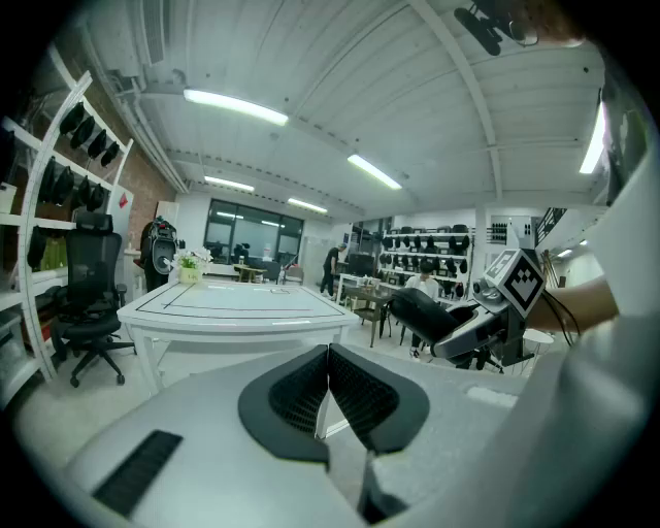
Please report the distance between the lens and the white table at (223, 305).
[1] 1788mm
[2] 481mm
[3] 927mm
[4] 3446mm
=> [2] 481mm
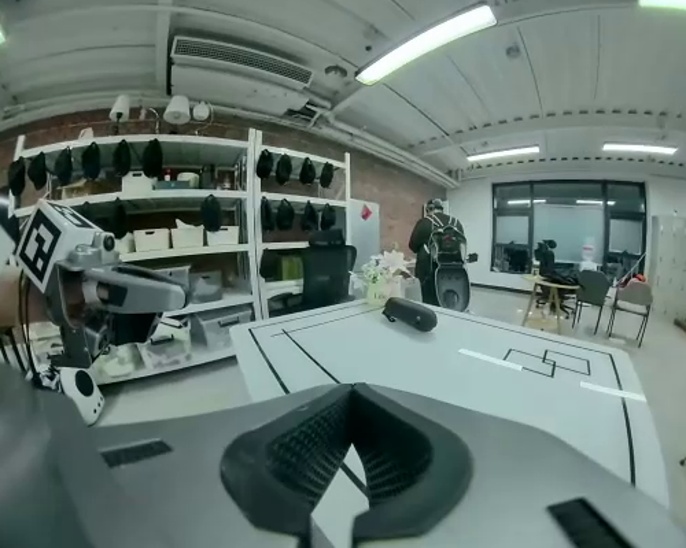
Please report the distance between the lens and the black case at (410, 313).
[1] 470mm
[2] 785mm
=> [1] 470mm
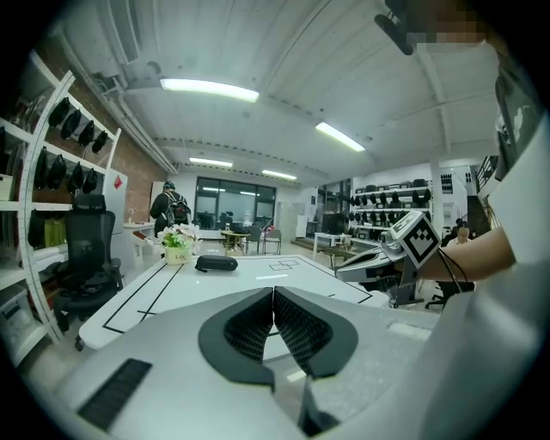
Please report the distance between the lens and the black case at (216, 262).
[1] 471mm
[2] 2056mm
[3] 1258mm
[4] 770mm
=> [1] 471mm
